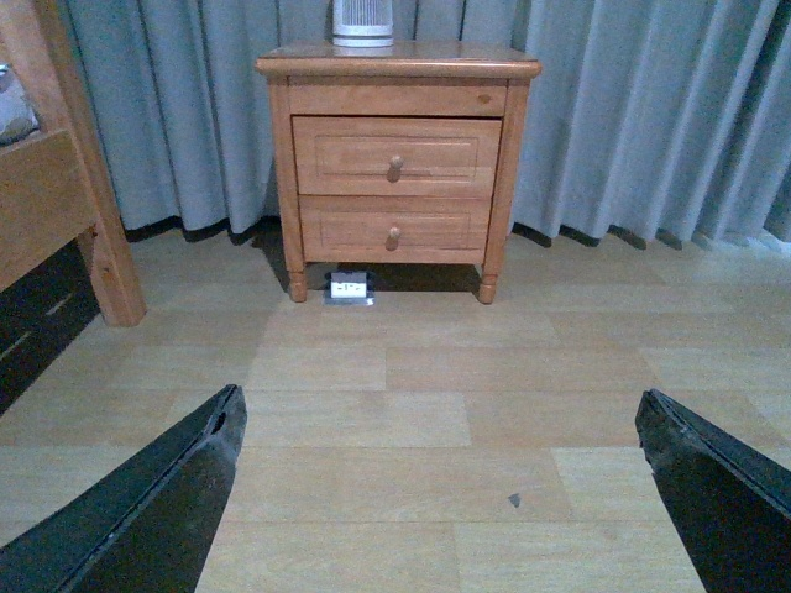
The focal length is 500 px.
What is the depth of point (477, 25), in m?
1.021
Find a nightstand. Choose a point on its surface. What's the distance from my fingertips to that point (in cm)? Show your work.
Where the fingertips would meet: pixel (438, 407), depth ≈ 10.2 cm
Nightstand: pixel (399, 136), depth ≈ 88.6 cm
Forward = object depth - fingertip depth = 88.6 - 10.2 = 78.4 cm
Right of the fingertips ≈ 0.0 cm
Down from the fingertips ≈ -32.2 cm
Distance = √(forward² + right² + down²) = √(78.4² + 0.0² + (-32.2)²) = 84.8 cm
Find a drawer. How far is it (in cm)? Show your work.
Pixel: (347, 155)
Opposite edges: (296, 155), (496, 158)
Apparent span = √((496 - 296)² + (158 - 155)²) = 200 px
Actual span ≈ 36.5 cm
Depth = focal length × actual span / apparent span = 500 × 36.5 / 200 = 91.2 cm
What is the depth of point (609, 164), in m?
1.181
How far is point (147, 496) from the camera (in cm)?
6.9
